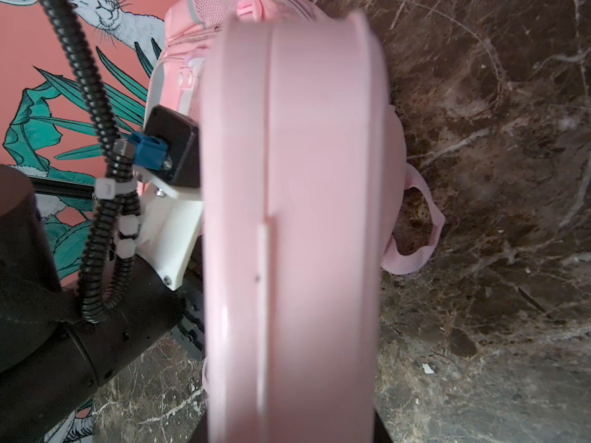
depth reading for the surface at (49, 100)	22.9 inches.
distance the surface at (49, 100) to the surface at (525, 100)	29.2 inches.
measured depth of the surface at (476, 19)	8.8 inches.
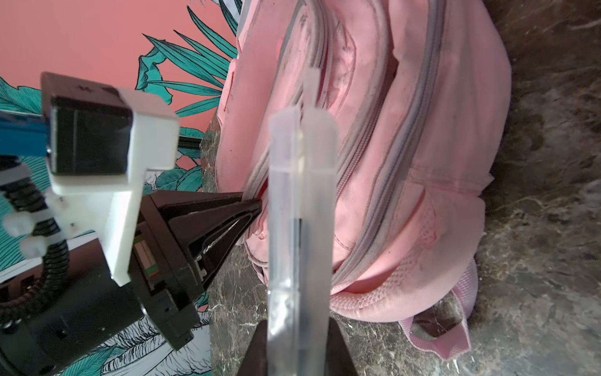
depth reading for the surface at (375, 17)	6.0 inches.
distance the surface at (19, 94) to the surface at (375, 17)	33.7 inches.
measured depth of the surface at (171, 81)	24.2 inches.
